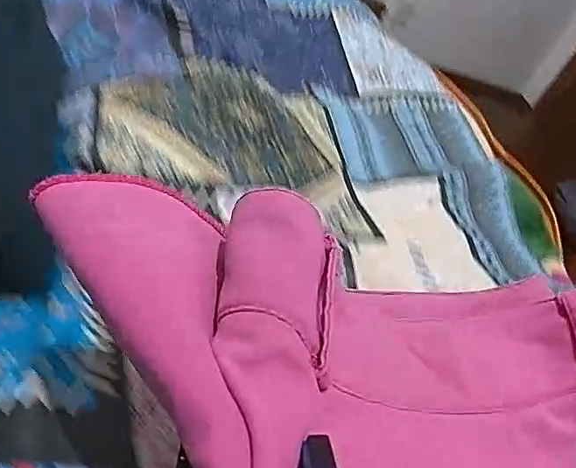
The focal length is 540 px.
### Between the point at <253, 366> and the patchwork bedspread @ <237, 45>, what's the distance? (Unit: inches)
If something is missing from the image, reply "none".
21.3 in

